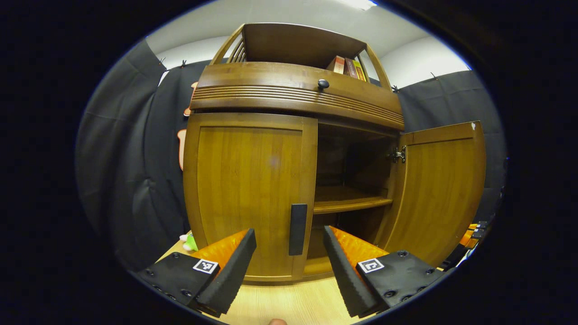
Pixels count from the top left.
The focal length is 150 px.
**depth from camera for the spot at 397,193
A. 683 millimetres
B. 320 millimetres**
B

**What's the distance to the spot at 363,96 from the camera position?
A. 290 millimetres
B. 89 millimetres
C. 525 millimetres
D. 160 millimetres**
A

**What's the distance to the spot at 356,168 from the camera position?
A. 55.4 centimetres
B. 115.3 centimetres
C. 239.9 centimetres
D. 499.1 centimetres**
A

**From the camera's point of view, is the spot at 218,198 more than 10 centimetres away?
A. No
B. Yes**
B

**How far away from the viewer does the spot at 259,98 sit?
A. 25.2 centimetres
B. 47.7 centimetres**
A

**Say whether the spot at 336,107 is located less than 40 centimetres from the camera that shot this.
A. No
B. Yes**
B

